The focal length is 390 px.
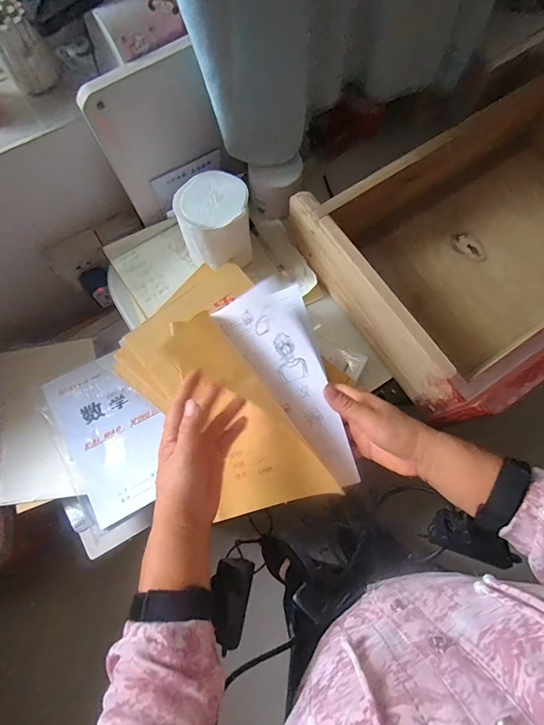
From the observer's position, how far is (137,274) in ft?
1.885

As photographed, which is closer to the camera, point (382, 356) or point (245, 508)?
point (245, 508)

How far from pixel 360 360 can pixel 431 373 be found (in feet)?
0.340

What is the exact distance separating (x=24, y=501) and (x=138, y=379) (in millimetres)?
337

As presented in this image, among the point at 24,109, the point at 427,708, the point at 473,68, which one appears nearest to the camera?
the point at 427,708

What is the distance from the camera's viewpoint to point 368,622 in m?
0.331

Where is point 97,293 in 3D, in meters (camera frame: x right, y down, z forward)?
(-0.300, -0.118, 0.668)

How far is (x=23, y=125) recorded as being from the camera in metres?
0.502

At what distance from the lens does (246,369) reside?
0.440 m

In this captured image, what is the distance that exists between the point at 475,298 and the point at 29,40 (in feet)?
2.082

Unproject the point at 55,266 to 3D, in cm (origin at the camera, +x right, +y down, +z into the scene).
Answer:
(-35.3, -15.7, 63.5)

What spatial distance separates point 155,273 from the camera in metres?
0.579

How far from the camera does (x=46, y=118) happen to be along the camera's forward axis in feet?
1.661

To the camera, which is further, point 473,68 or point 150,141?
point 473,68

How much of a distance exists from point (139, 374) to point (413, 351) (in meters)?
0.336

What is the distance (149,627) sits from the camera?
0.999ft

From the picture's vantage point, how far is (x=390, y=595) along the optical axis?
35.2 centimetres

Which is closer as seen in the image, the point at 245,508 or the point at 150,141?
the point at 245,508

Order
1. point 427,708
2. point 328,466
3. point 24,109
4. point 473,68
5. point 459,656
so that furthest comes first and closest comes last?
point 473,68 → point 24,109 → point 328,466 → point 459,656 → point 427,708

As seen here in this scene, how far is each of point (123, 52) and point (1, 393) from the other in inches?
21.26

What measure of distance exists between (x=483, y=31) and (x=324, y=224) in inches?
14.16

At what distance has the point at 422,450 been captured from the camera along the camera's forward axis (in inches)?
14.64

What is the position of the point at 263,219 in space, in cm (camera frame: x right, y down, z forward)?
(-1.3, -22.2, 60.5)
